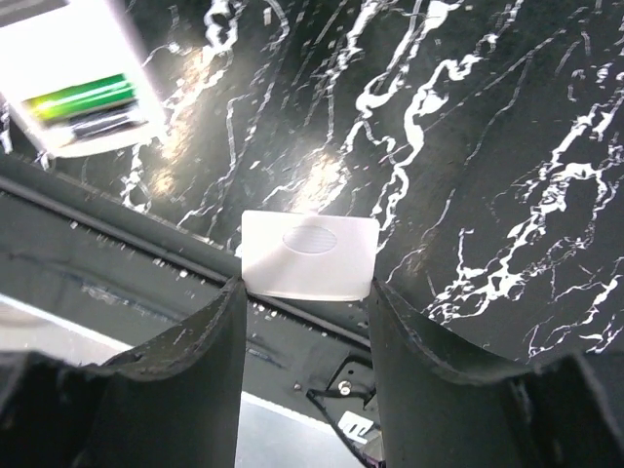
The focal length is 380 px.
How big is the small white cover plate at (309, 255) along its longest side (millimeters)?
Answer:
50
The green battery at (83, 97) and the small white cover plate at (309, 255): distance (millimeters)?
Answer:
106
